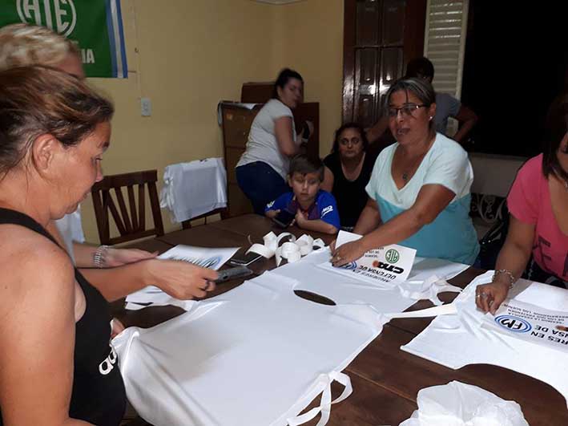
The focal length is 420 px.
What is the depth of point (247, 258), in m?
1.482
